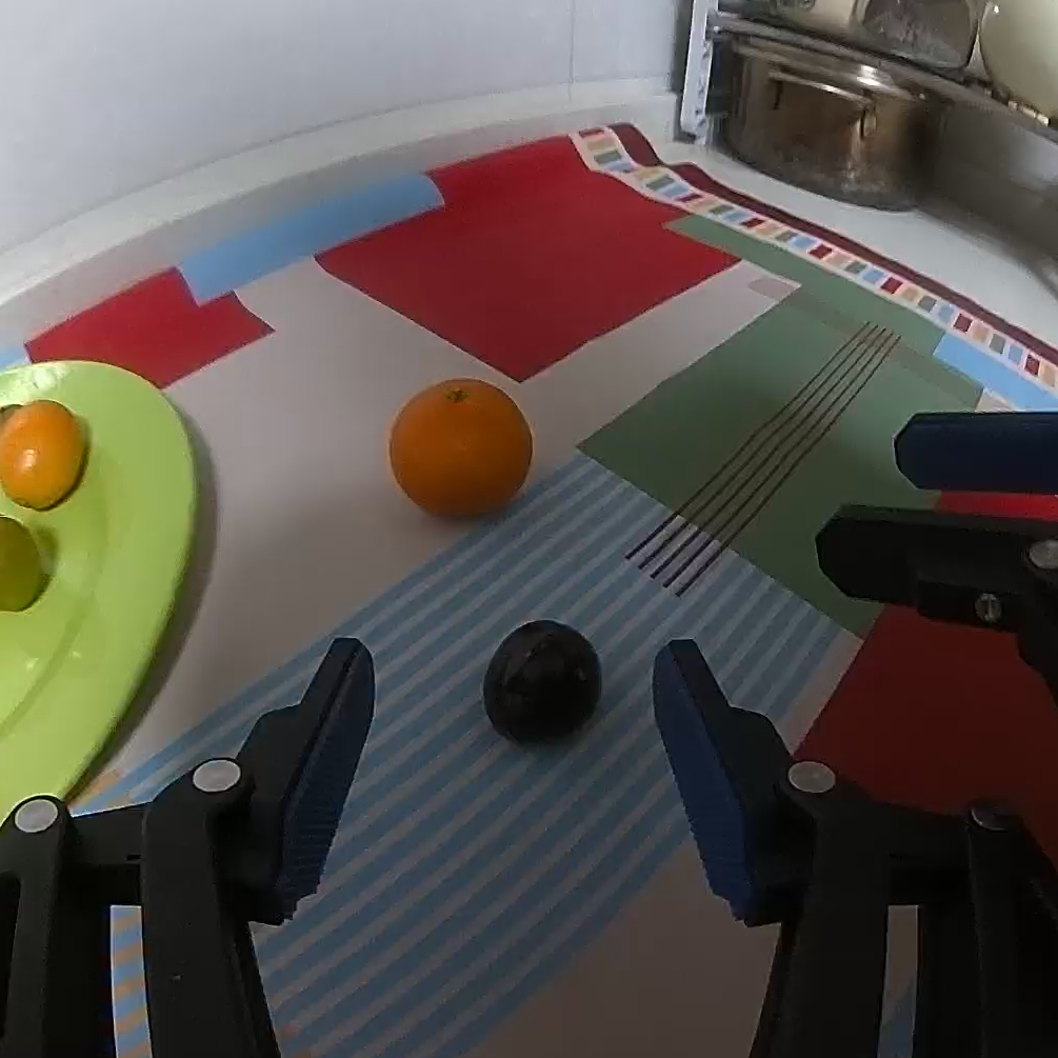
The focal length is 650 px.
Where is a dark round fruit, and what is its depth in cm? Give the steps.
Location: (546, 674)
Edges: (484, 681), (600, 681)
Span in pixels = 600 - 484 = 116 px
Actual span: about 2.5 cm
Distance = focal length * actual span / span in pixels = 650 * 2.5 / 116 = 14.0 cm
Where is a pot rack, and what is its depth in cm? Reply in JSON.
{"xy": [733, 3], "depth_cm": 40.8}
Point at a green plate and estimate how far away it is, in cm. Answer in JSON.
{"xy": [20, 697], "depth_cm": 13.3}
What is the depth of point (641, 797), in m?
0.131
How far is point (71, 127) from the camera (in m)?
0.212
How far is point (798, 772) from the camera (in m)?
0.073
